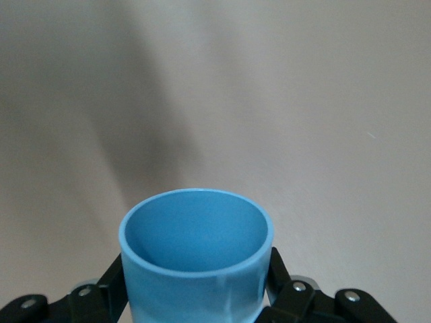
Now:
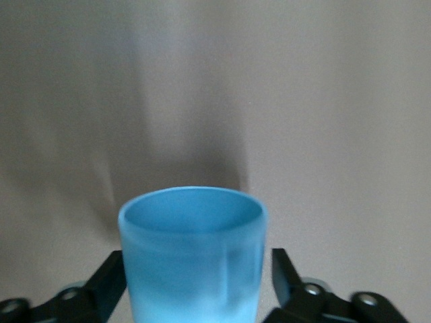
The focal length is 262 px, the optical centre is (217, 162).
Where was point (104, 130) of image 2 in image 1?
[90, 106]
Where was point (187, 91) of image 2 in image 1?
[125, 73]
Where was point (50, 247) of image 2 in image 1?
[81, 172]
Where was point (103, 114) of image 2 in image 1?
[87, 98]
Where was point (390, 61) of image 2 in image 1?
[239, 16]
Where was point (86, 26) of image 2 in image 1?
[67, 58]
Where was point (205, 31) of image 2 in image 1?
[124, 39]
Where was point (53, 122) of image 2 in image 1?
[65, 109]
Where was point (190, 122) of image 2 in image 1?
[131, 89]
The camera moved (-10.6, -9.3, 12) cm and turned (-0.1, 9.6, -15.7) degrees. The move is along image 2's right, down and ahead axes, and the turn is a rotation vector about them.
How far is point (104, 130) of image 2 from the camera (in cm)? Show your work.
In image 1: (90, 106)
Lens distortion: small
Corrected for the turn = (90, 106) rotated by (0.1, -9.6, 15.7) degrees = (54, 58)
Parallax in y = 58 - 130 = -72 px
Pixels from centre = 58 - 162 = -104 px
Depth = (focal length * move down - pixels from centre * move ahead) / parallax = (262 * (-9.3) - (-104) * 12) / (-72) = (-2436.6 - (-1248)) / (-72) = -1188.6 / (-72) = 16.5 cm
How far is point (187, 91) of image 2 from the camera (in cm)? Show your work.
In image 1: (125, 73)
Lens distortion: small
Corrected for the turn = (125, 73) rotated by (0.1, -9.6, 15.7) degrees = (103, 37)
Parallax in x = 103 - 187 = -84 px
Pixels from centre = 103 - 217 = -114 px
Depth = (focal length * move right - pixels from centre * move ahead) / parallax = (262 * (-10.6) - (-114) * 12) / (-84) = (-2777.2 - (-1368)) / (-84) = -1409.2 / (-84) = 16.8 cm
